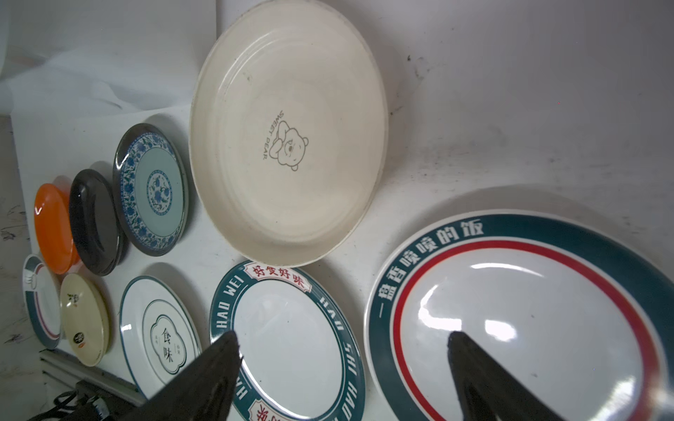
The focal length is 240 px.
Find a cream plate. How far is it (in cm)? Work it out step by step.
Location: (85, 319)
Opposite edges: (77, 274), (93, 365)
Size in pixels = √((93 - 77)² + (365 - 274)²) = 92 px
Actual size ≈ 15.3 cm
Distance from the camera = focal length · actual size / size in pixels = 240 · 15.3 / 92 = 39.9 cm
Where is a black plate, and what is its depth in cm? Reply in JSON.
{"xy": [94, 224], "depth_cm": 37.6}
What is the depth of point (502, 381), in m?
0.067
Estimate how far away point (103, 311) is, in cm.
38.8
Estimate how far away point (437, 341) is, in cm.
18.3
